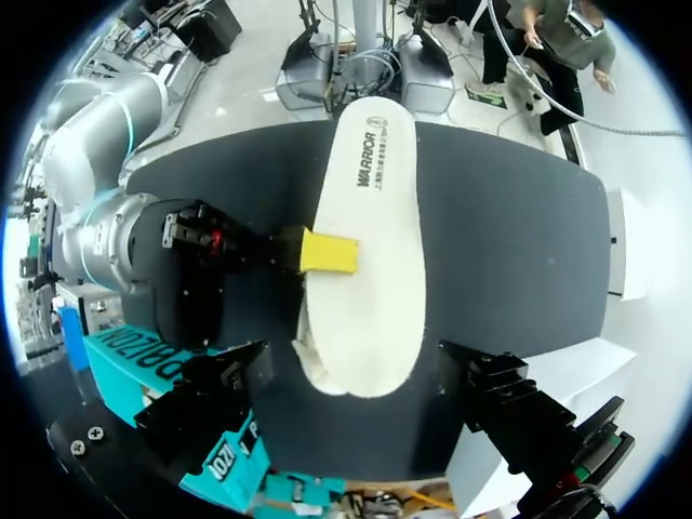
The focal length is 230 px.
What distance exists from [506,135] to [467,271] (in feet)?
4.225

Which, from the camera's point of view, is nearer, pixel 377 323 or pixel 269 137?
pixel 377 323

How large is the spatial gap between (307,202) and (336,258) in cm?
19.0

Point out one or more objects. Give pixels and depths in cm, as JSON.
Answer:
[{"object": "insole", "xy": [372, 215], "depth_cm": 15.9}]

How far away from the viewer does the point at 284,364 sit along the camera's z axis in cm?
32.3

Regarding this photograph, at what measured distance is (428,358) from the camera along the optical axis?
1.008ft

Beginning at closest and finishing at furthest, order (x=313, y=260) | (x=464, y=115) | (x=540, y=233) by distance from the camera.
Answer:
(x=313, y=260), (x=540, y=233), (x=464, y=115)

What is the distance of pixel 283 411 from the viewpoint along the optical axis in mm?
328

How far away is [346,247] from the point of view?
0.491 ft

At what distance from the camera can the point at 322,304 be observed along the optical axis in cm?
15.4

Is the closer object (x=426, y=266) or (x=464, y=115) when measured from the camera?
(x=426, y=266)

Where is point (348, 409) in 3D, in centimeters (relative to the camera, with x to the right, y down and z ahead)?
(-0.6, 23.3, 31.9)

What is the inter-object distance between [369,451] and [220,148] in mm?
612

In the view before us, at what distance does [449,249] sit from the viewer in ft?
0.976

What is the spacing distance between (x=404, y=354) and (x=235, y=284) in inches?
10.99

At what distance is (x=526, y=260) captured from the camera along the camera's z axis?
0.289 metres

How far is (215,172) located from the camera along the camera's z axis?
1.039 feet

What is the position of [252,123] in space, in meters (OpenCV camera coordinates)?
(-0.572, -0.814, 1.034)
